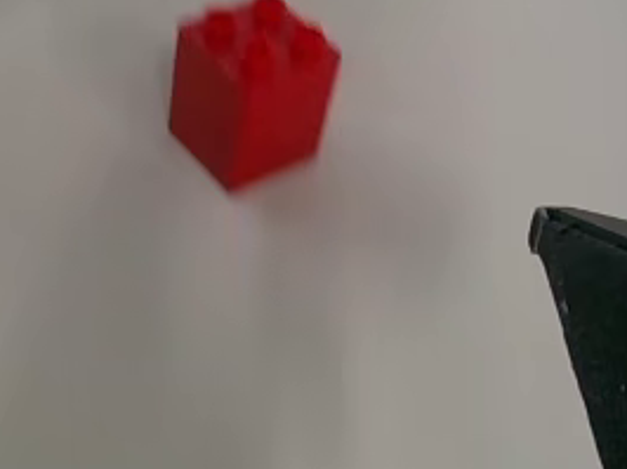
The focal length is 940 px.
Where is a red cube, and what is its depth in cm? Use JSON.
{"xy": [255, 71], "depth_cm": 23.0}
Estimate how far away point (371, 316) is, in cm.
22.4
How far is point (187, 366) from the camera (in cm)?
21.1
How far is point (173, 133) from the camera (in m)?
0.266
